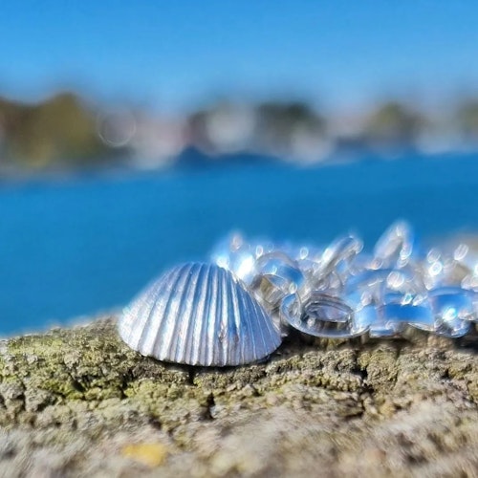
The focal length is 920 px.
the seashell at pixel column 199, row 318 observed depth = 3.5 inches
longest extent of the seashell at pixel column 199, row 318 = 0.6 inches
